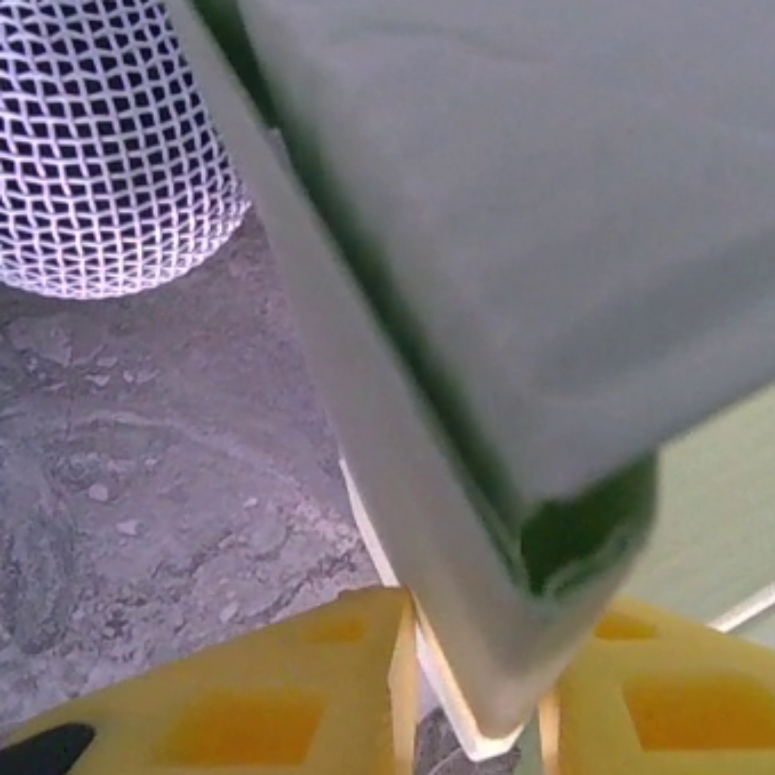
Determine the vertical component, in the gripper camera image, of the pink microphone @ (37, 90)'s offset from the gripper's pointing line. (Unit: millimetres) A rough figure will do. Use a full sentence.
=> In the end effector's frame, the pink microphone @ (37, 90)'s up/down displacement from the approach line is 49 millimeters up.
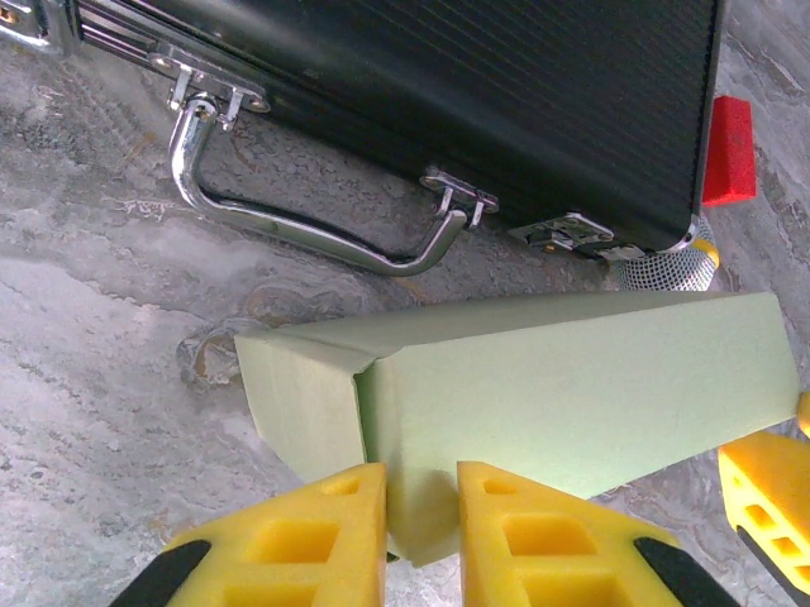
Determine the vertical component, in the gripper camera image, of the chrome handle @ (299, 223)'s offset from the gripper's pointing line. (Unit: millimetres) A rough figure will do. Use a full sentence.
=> In the end effector's frame, the chrome handle @ (299, 223)'s up/down displacement from the approach line is 21 millimeters up.
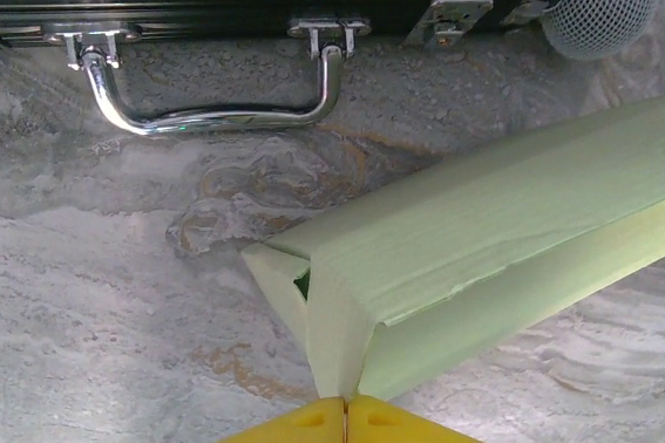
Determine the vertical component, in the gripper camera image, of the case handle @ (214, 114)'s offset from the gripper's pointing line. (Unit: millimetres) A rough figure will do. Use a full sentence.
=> In the end effector's frame, the case handle @ (214, 114)'s up/down displacement from the approach line is 38 millimeters up.
